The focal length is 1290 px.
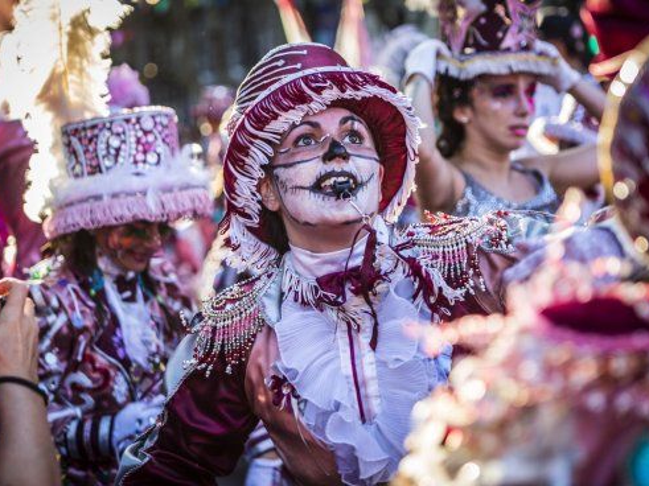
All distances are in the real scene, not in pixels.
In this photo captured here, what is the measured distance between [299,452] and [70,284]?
74.2 inches

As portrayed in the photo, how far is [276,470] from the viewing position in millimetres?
4177

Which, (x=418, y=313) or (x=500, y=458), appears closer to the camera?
(x=500, y=458)

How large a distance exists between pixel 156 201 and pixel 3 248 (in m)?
1.80

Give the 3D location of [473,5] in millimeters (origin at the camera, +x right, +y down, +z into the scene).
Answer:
(641, -1018, 5529)

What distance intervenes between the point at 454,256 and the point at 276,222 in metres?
0.60

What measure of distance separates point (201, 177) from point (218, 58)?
85.8ft

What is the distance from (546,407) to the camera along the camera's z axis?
5.56ft

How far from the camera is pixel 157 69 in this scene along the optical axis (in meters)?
31.7

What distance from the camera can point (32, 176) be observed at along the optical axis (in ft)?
17.8

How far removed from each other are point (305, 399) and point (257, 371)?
0.60 feet

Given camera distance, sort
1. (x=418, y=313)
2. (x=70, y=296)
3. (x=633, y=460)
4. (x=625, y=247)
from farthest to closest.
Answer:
(x=70, y=296) > (x=418, y=313) > (x=625, y=247) > (x=633, y=460)

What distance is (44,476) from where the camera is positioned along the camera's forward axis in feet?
10.6

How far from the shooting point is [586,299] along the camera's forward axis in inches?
71.2

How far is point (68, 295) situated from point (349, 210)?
190cm

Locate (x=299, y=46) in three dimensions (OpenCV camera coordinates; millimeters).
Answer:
(-73, -574, 3782)

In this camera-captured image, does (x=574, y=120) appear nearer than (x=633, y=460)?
No

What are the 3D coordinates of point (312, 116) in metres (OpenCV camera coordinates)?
(-0.03, -0.36, 3.68)

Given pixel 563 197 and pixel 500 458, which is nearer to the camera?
pixel 500 458

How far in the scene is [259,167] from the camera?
3.76 metres

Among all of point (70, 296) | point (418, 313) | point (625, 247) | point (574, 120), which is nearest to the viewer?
point (625, 247)

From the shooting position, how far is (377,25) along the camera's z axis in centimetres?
2099

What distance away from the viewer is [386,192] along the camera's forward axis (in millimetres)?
3911
